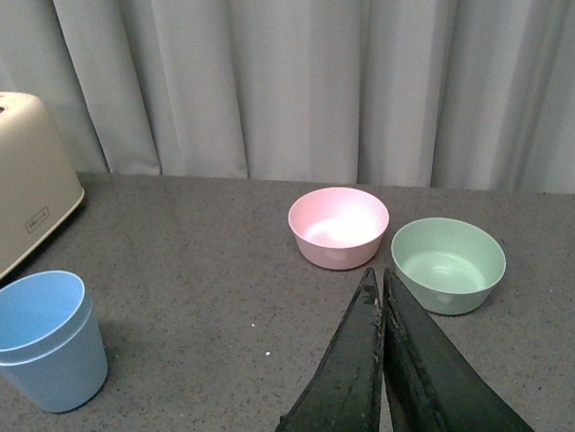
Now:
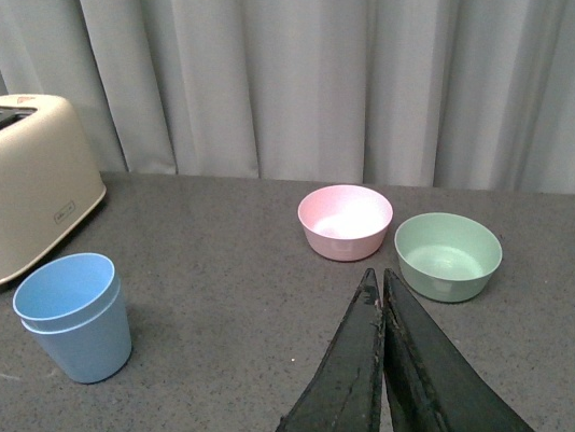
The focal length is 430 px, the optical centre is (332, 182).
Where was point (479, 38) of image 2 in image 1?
[480, 30]
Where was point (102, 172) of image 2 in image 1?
[81, 174]
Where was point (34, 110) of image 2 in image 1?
[1, 109]
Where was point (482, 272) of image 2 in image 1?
[485, 282]
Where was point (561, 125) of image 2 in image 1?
[564, 122]
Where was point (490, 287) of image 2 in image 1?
[493, 297]
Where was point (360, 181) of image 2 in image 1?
[354, 181]
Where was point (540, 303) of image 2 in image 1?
[545, 314]
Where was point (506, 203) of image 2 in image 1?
[507, 204]
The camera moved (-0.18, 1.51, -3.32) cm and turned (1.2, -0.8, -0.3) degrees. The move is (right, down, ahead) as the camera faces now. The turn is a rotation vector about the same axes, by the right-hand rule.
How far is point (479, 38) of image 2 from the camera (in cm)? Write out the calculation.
Match in image 1: (480, 30)
Lens distortion: small
Corrected for the turn = (480, 30) rotated by (-1.2, 0.8, 0.3) degrees = (486, 40)
Parallax in x = 486 - 479 = 7 px, too small to triangulate
Depth by eye ≈ 59.9 cm
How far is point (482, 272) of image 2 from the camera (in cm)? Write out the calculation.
Match in image 1: (485, 282)
Lens distortion: small
Corrected for the turn = (485, 282) rotated by (-1.2, 0.8, 0.3) degrees = (492, 293)
Parallax in y = 293 - 272 = 21 px
Pixels from centre = 293 - 182 = 111 px
Depth = (focal length * move down - pixels from centre * move ahead) / parallax = (430 * 1.51 - 111 * (-3.32)) / 21 = (649.3 - (-368.52)) / 21 = 1017.82 / 21 = 48.5 cm
